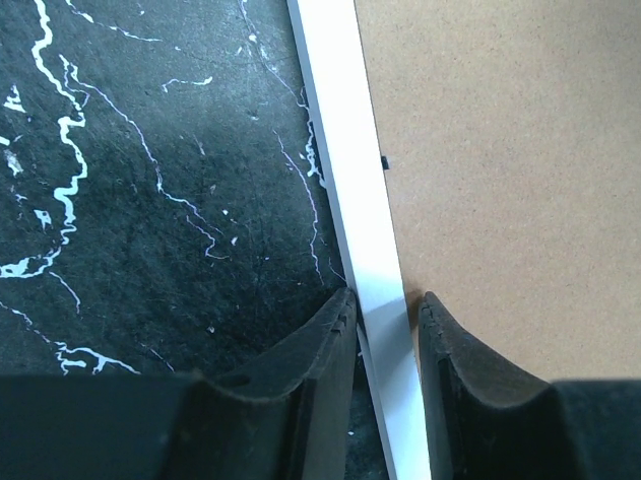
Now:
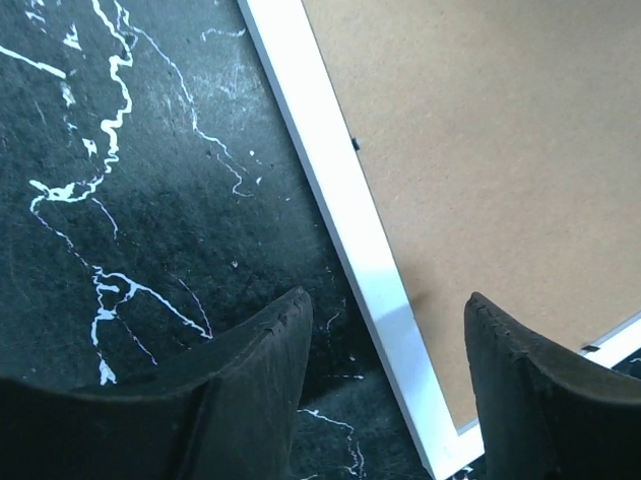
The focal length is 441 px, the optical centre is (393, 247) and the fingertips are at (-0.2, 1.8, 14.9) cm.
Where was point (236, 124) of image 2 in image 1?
[206, 181]
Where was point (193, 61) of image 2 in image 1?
[154, 116]
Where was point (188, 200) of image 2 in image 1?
[156, 267]
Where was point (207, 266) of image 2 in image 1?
[181, 334]
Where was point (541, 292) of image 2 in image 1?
[550, 345]
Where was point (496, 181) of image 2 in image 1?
[524, 222]
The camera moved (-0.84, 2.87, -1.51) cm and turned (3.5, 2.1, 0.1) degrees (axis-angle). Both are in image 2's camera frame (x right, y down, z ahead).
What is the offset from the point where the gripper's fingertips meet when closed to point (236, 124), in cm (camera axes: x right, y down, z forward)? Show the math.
Match in image 1: (206, 181)
Lens distortion: small
Without the rotation = (206, 181) rotated by (-3.5, -2.1, -0.1) degrees = (188, 208)
Parallax in y = 208 - 124 = 84 px
Pixels from centre = 208 - 247 = -39 px
Depth = (focal length * move down - pixels from centre * move ahead) / parallax = (441 * 2.87 - (-39) * (-1.51)) / 84 = (1265.67 - 58.89) / 84 = 1206.78 / 84 = 14.4 cm
Right of the camera = (x - centre x) * depth / focal length = (236 - 393) * 14.4 / 441 = -5.1 cm
Down from the camera = (y - centre y) * depth / focal length = (124 - 247) * 14.4 / 441 = -4.0 cm
From the fingertips = (right, down, depth) - fingertips = (-5.1, -4.0, 14.4) - (-0.2, 1.8, 14.9) = (-4.9, -5.8, -0.5) cm
Between the fingers? no
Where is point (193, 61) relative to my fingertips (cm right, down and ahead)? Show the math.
Match in image 1: (154, 116)
Lens distortion: small
Without the rotation = (154, 116) rotated by (-3.5, -2.1, -0.1) degrees = (137, 143)
Parallax in y = 143 - 61 = 82 px
Pixels from centre = 143 - 247 = -104 px
Depth = (focal length * move down - pixels from centre * move ahead) / parallax = (441 * 2.87 - (-104) * (-1.51)) / 82 = (1265.67 - 157.04) / 82 = 1108.63 / 82 = 13.5 cm
Right of the camera = (x - centre x) * depth / focal length = (193 - 393) * 13.5 / 441 = -6.1 cm
Down from the camera = (y - centre y) * depth / focal length = (61 - 247) * 13.5 / 441 = -5.7 cm
From the fingertips = (right, down, depth) - fingertips = (-6.1, -5.7, 13.5) - (-0.2, 1.8, 14.9) = (-5.9, -7.5, -1.4) cm
Between the fingers? no
